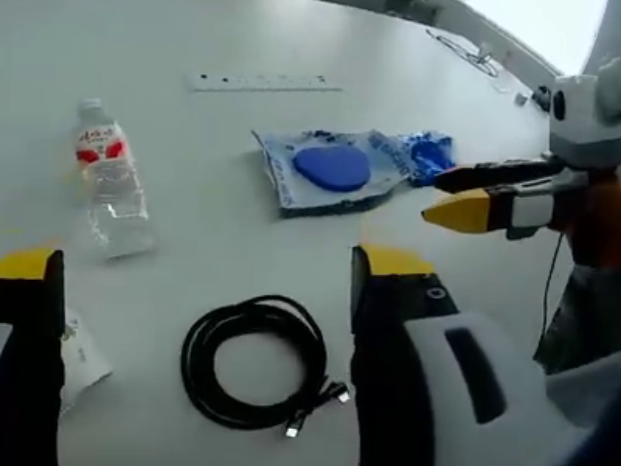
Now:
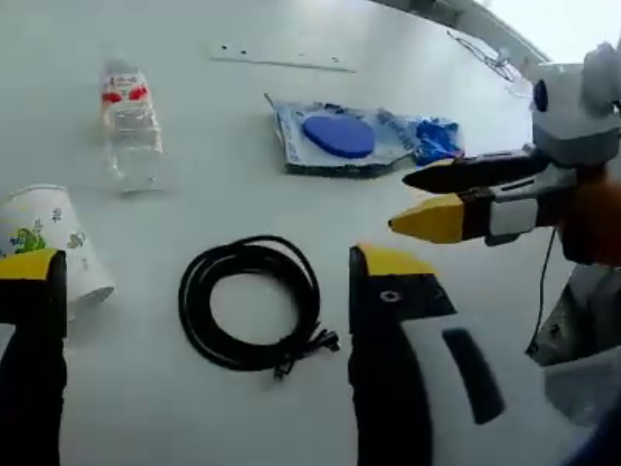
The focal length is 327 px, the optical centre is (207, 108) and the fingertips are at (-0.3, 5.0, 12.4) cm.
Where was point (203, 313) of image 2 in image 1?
[208, 376]
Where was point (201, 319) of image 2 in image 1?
[205, 382]
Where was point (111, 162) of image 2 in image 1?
[92, 225]
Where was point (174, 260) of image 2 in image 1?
[174, 328]
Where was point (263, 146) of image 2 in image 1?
[253, 191]
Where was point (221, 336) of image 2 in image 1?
[226, 399]
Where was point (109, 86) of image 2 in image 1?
[84, 141]
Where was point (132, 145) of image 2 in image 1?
[115, 207]
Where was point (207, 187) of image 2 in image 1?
[199, 244]
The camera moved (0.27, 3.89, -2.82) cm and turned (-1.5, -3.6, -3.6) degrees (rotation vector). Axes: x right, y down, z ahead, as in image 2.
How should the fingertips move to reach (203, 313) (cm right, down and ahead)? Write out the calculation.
Match in image 1: (208, 376)
Lens distortion: too large to triangulate
Depth ≈ 20.3 cm
Right of the camera ≈ -0.3 cm
Down from the camera ≈ 14.8 cm
From the fingertips = (right, down, depth) - fingertips = (-0.3, 14.8, 20.3) - (-0.3, 5.0, 12.4) = (0.0, 9.8, 7.9) cm
Between the fingers? no
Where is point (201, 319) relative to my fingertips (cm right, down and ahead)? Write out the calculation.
Match in image 1: (205, 382)
Lens distortion: too large to triangulate
Depth ≈ 19.8 cm
Right of the camera ≈ -0.5 cm
Down from the camera ≈ 15.0 cm
From the fingertips = (right, down, depth) - fingertips = (-0.5, 15.0, 19.8) - (-0.3, 5.0, 12.4) = (-0.2, 10.0, 7.4) cm
Between the fingers? no
